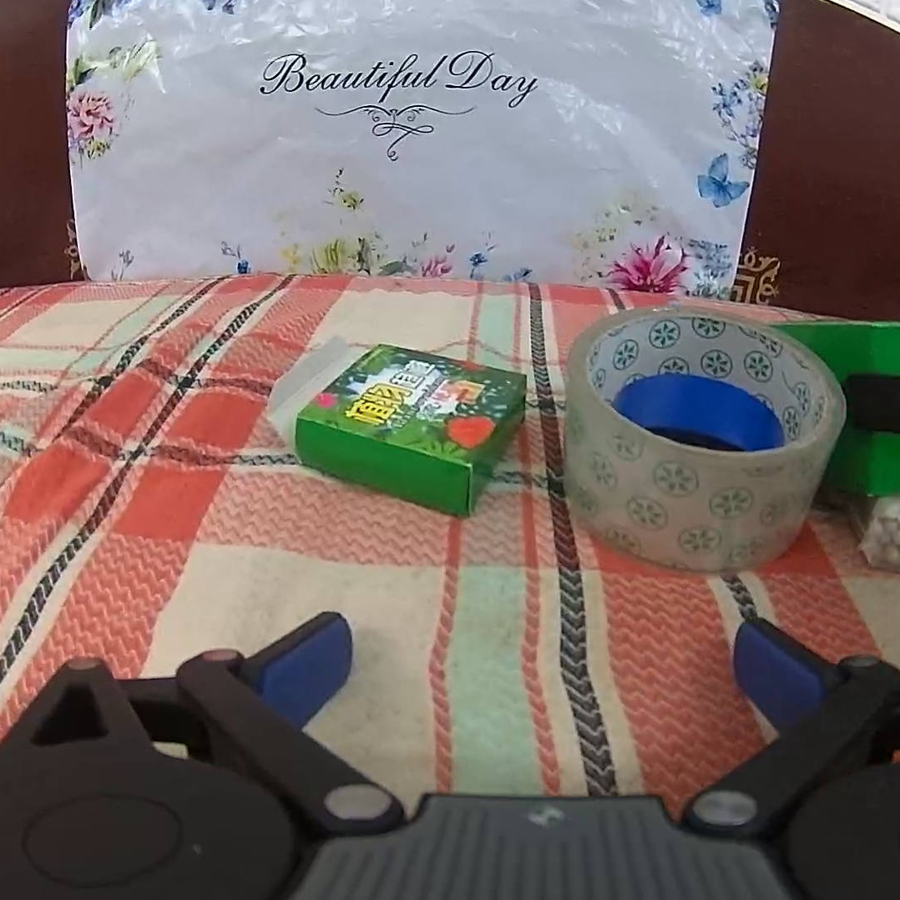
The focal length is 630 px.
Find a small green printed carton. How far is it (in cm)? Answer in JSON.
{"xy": [410, 434], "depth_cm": 17.9}
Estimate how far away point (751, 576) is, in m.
0.177
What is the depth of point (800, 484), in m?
0.163
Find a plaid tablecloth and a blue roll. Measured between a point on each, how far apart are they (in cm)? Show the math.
Plaid tablecloth: at (143, 459), depth ≈ 18.1 cm
Blue roll: at (698, 411), depth ≈ 19.7 cm
Gap across the image ≈ 18.7 cm
Depth gap = 19.7 - 18.1 = 1.6 cm
Straight-line distance = √(gap across the image² + depth gap²) = √(18.7² + 1.6²) = 18.8 cm
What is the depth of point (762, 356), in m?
0.195
